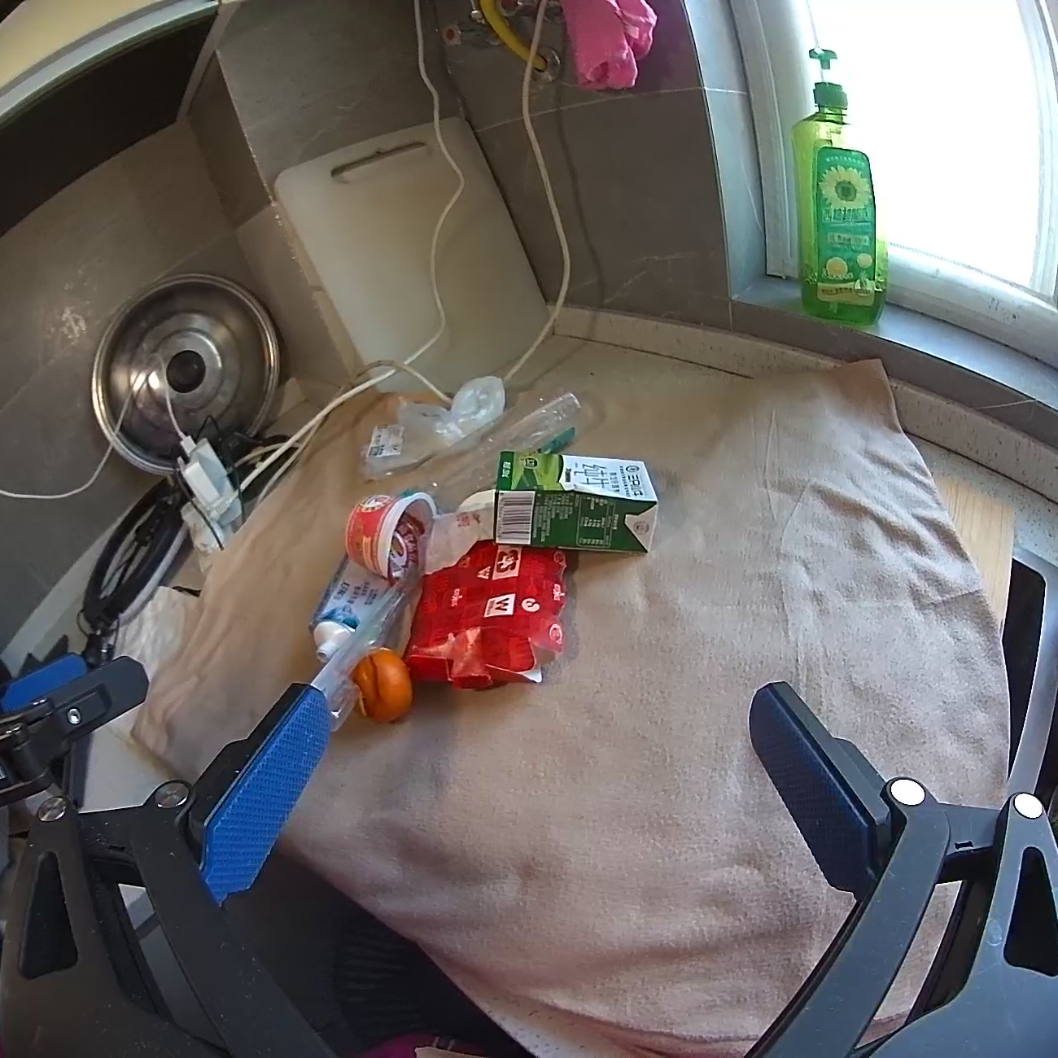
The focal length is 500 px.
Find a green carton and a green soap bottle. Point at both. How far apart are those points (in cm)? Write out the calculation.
Green carton: pixel (552, 501), depth: about 31.6 cm
Green soap bottle: pixel (841, 247), depth: about 33.5 cm
Difference across the image: about 35.8 cm
Depth difference = 33.5 - 31.6 = 1.9 cm
Total distance = sqrt(difference across the image^2 + depth difference^2) = sqrt(35.8^2 + 1.9^2) = 35.9 cm
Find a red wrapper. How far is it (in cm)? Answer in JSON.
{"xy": [489, 626], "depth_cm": 28.5}
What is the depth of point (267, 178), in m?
0.376
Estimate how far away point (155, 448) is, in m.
0.557
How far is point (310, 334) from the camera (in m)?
0.573
